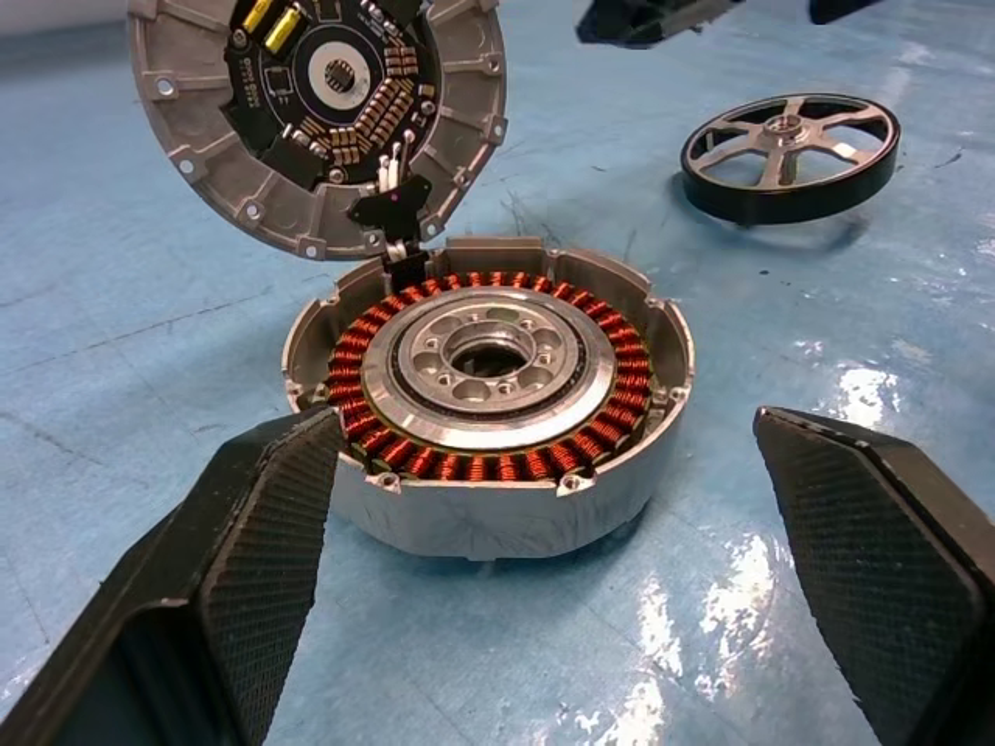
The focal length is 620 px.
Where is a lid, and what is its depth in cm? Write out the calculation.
Pixel: (296, 109)
Edge pixels: (153, 129), (506, 129)
Apparent size = 506 - 153 = 353 px
Physical size ≈ 9.3 cm
Distance from the camera = focal length · physical size / apparent size = 620 · 9.3 / 353 = 16.3 cm
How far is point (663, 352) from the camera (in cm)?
15.8
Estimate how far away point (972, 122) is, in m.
0.374
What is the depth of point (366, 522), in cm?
13.0
